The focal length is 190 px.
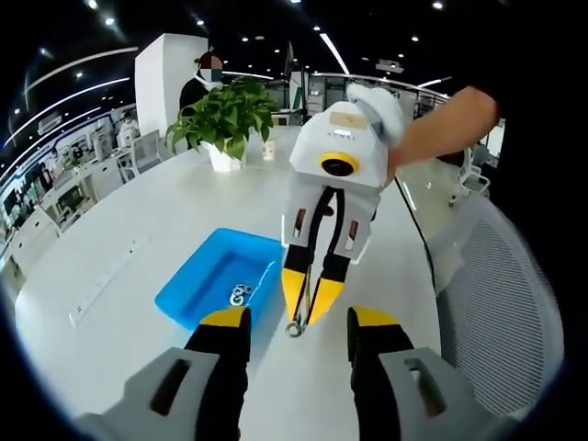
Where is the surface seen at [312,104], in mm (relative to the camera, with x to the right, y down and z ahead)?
(477, -3707, 5358)

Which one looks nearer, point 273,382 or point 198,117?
point 273,382

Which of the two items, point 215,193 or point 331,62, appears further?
point 331,62

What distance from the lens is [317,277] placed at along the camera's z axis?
0.29 meters

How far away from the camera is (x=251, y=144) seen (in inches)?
39.67

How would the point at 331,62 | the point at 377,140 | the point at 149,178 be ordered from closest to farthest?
1. the point at 377,140
2. the point at 149,178
3. the point at 331,62

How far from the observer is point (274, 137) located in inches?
46.33

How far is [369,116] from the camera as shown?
116 mm

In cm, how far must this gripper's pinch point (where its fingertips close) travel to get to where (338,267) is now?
5.5

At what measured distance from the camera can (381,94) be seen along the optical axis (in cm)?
10.9

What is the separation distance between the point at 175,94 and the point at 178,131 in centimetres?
276.8

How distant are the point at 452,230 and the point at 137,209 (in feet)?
2.69

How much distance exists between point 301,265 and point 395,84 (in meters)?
6.37

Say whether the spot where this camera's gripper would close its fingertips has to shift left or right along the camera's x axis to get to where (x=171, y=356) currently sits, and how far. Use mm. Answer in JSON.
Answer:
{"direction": "left", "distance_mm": 53}

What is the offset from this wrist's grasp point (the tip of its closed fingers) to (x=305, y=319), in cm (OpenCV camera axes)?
(0.3, 3.1, 4.5)

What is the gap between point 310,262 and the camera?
16.7 cm

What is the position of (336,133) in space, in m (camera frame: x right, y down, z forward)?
(0.024, -0.054, 0.110)

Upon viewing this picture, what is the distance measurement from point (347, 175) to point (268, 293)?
0.626 feet

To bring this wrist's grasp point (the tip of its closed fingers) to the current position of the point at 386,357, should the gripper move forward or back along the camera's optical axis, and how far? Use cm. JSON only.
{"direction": "back", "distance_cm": 6.1}

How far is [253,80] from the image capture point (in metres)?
0.51

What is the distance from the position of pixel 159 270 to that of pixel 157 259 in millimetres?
33

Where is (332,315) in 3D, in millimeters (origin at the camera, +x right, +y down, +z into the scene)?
(45, 124, 232)

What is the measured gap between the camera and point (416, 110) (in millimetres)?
4311

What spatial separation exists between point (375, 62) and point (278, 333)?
20.129 feet

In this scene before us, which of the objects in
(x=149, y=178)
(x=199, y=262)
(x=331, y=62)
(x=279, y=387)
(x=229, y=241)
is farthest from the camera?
(x=331, y=62)

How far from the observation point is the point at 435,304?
0.22m
